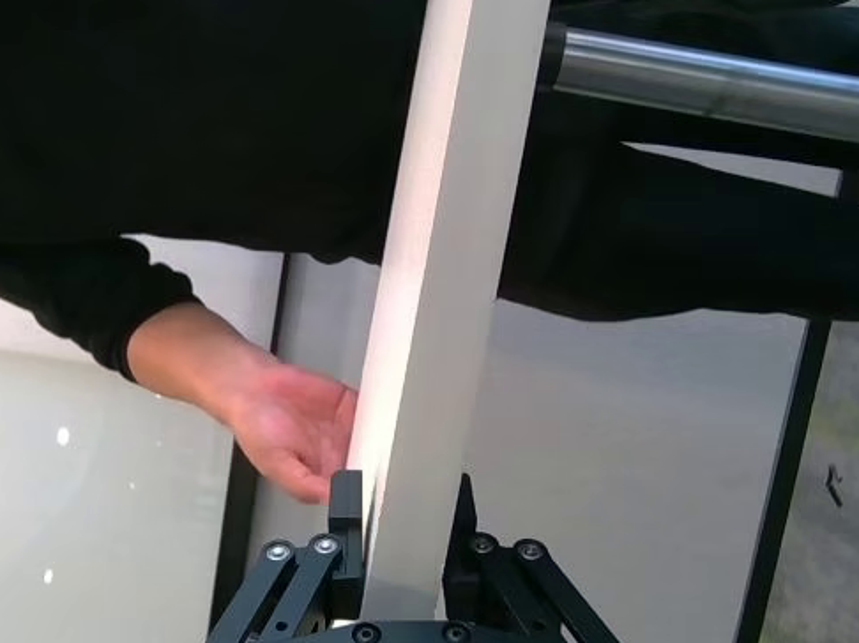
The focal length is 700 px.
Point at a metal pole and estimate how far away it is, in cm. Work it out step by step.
Position in the image: (642, 73)
Edge pixels: (733, 120), (743, 59)
Apparent span = sqrt((743 - 733)^2 + (120 - 59)^2) = 62 px
True span ≈ 2.7 cm
Depth = focal length * true span / apparent span = 700 * 2.7 / 62 = 30.5 cm
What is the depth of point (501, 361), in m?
1.269
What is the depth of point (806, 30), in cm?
61.7
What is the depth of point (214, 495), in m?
1.281
